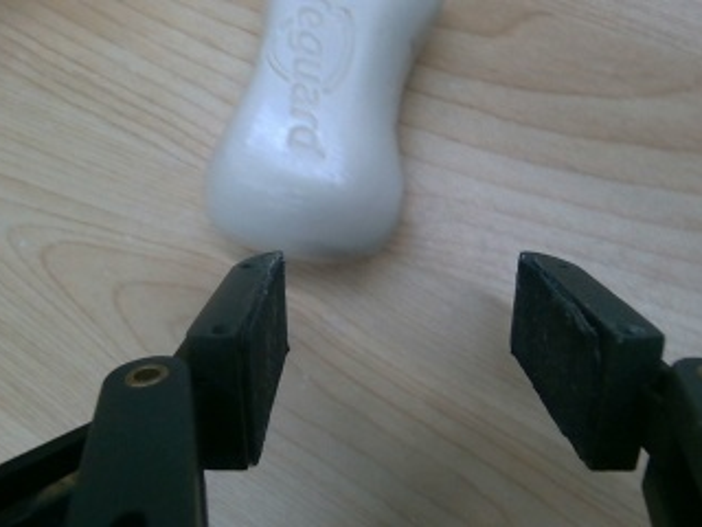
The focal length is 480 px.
Point to a white soap bar.
column 323, row 121

